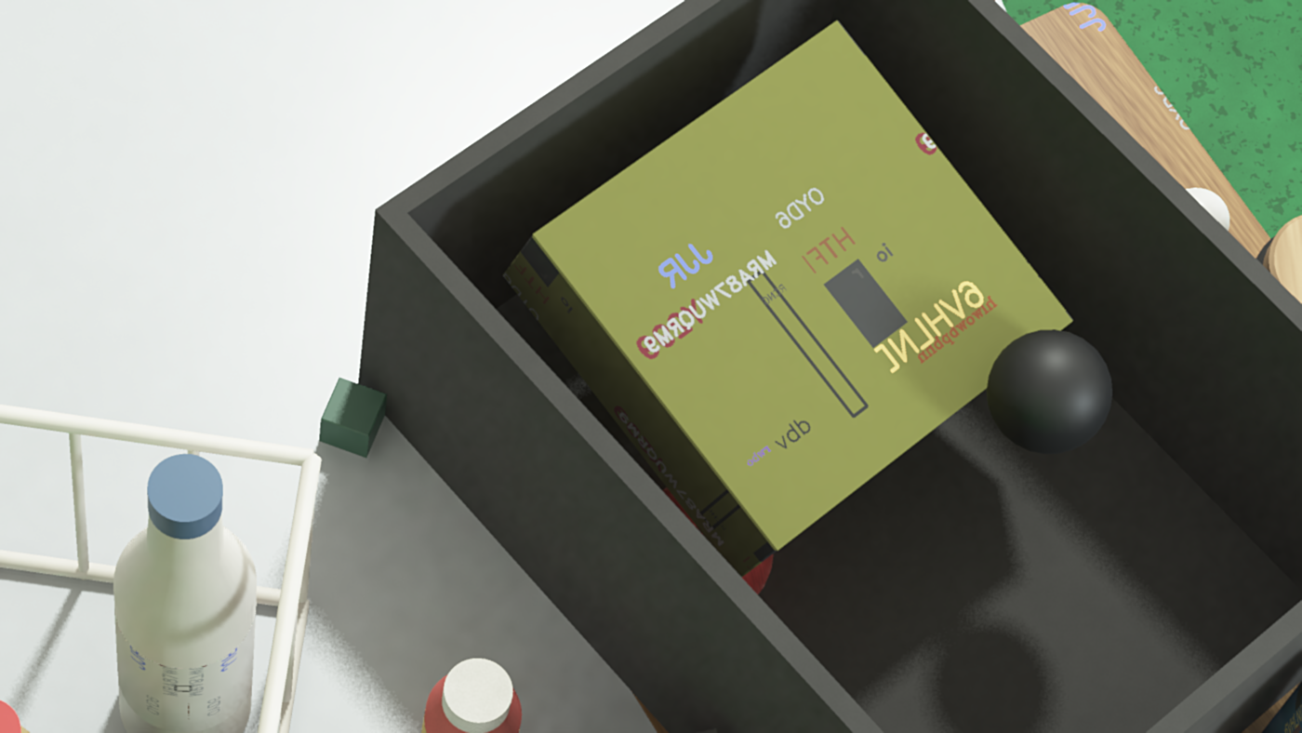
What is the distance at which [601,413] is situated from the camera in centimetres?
162.9

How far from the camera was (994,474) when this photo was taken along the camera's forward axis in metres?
1.639

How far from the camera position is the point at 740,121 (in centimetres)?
152.9

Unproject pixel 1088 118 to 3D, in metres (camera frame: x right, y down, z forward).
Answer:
(0.201, -0.114, 1.541)

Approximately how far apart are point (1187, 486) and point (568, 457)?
0.354 m

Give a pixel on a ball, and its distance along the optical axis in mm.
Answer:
(1049,392), 1482 mm

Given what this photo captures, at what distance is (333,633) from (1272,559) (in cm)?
45.7

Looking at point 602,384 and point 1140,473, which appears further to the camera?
point 1140,473

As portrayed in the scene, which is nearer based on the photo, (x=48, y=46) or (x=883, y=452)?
(x=883, y=452)

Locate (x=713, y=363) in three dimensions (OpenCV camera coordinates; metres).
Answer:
(0.028, -0.001, 1.493)

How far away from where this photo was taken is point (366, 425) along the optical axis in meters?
1.587

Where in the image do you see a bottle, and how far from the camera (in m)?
(185,609), 1.388 m

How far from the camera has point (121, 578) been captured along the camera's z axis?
55.27 inches

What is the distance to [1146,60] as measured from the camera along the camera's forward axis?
8.203 ft

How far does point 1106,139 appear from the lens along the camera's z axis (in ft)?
5.048

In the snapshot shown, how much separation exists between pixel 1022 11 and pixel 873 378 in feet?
3.435

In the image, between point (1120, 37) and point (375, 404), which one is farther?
point (1120, 37)

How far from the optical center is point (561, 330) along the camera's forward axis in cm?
152.4

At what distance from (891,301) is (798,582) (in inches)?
6.20
